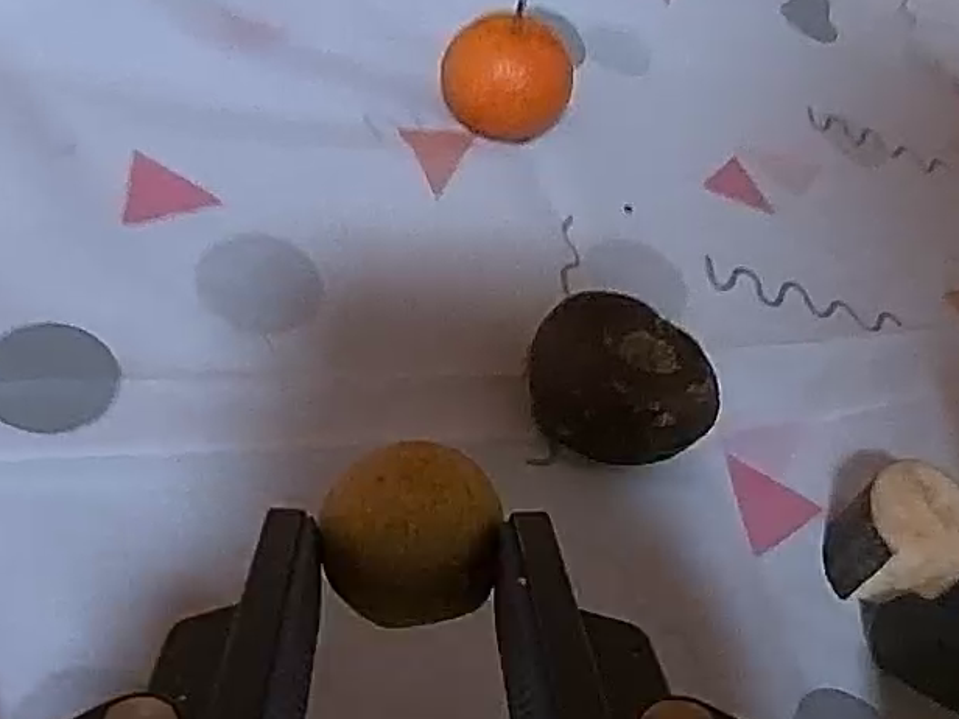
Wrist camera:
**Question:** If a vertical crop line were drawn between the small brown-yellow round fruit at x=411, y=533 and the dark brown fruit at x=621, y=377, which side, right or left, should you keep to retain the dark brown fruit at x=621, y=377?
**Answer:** right

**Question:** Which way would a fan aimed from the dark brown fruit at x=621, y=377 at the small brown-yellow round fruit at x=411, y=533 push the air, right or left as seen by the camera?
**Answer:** left

